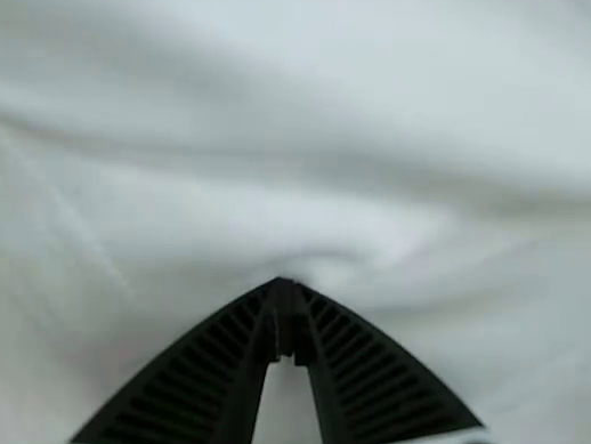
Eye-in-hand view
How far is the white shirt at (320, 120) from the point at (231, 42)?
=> Around 2.7 cm, point to point.
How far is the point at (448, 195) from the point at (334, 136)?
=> Around 3.5 cm, point to point.
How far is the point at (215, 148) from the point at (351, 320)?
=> Around 5.4 cm, point to point.
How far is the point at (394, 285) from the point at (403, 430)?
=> Around 6.2 cm, point to point.
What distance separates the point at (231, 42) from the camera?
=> Its depth is about 11.9 cm.
